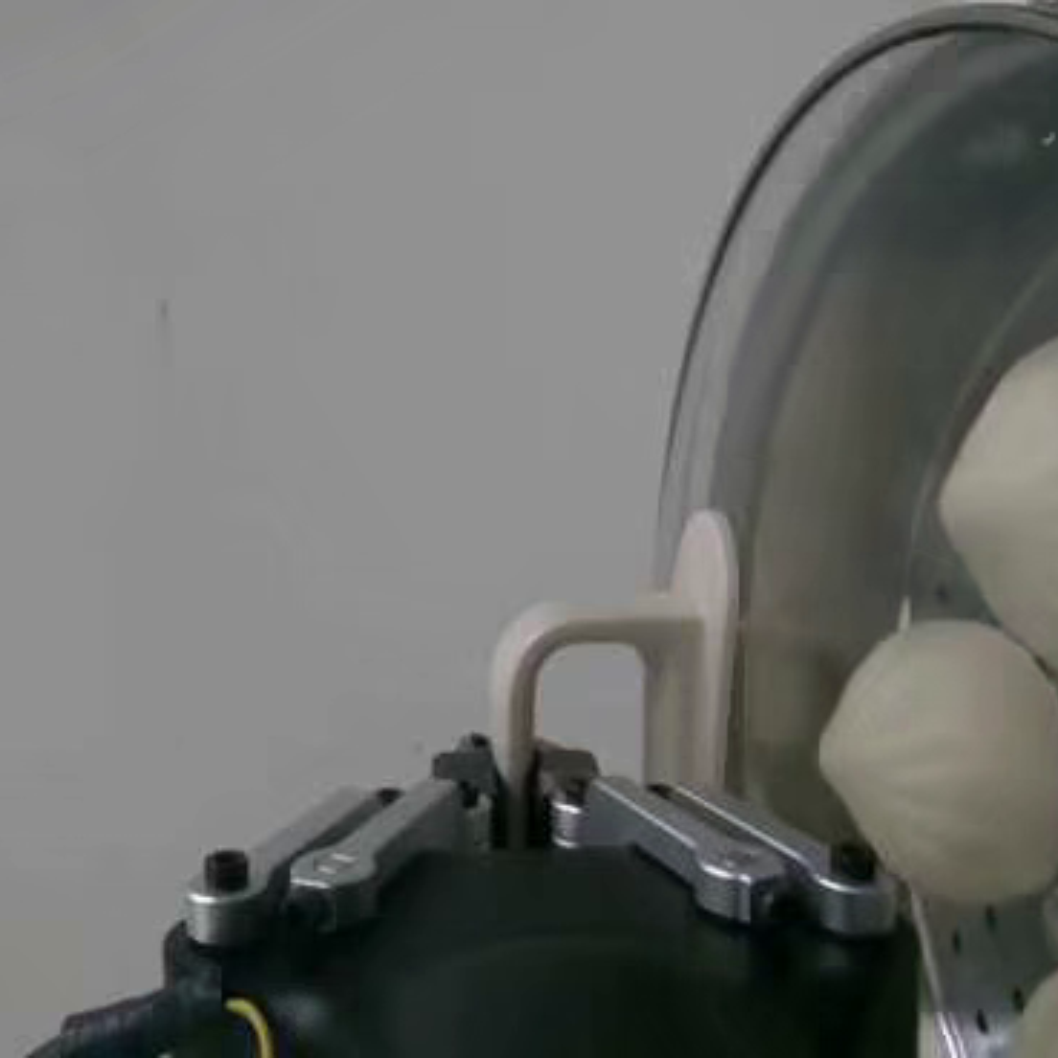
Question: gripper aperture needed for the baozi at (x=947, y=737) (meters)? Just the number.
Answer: 0.062

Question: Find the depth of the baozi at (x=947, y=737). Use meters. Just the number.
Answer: 0.245

